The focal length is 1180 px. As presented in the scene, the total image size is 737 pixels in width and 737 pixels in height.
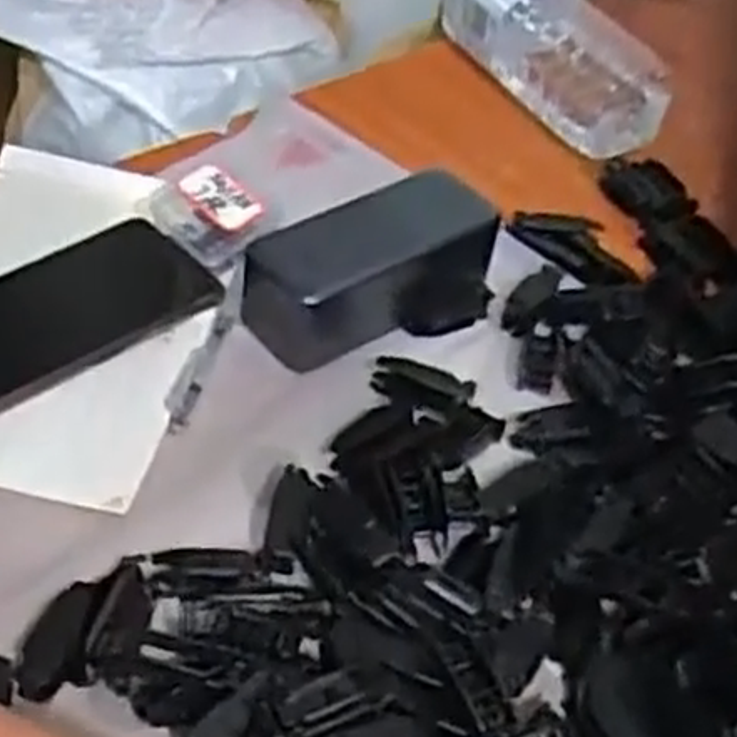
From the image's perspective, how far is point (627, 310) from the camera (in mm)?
594

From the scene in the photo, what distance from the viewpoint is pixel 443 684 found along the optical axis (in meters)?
0.435

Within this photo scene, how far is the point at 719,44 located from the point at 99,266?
0.420m

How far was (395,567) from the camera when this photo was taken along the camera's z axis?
0.463 m

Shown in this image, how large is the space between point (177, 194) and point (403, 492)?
21.3 centimetres

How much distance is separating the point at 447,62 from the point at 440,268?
0.778 feet

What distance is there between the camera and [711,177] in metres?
0.787

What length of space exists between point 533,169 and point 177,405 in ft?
0.914

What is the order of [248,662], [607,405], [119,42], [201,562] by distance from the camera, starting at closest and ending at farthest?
1. [248,662]
2. [201,562]
3. [607,405]
4. [119,42]

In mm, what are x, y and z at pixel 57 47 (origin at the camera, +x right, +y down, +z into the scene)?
(-321, -331, 1212)

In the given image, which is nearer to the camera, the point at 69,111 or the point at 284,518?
the point at 284,518

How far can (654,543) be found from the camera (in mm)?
489

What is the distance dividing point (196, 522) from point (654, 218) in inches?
13.11

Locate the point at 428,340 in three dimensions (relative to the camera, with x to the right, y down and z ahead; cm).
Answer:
(3.0, -1.4, 60.1)

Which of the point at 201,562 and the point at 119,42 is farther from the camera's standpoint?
the point at 119,42

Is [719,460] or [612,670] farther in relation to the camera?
[719,460]

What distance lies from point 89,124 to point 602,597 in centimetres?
87.7

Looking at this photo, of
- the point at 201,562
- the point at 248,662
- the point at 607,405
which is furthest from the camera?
the point at 607,405

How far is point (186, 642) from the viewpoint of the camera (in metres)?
0.431

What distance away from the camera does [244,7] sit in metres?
1.163

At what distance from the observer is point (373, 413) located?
54.8 centimetres

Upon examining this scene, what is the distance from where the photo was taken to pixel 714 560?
484 mm

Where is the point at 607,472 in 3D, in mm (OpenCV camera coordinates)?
(103, 45, 523)
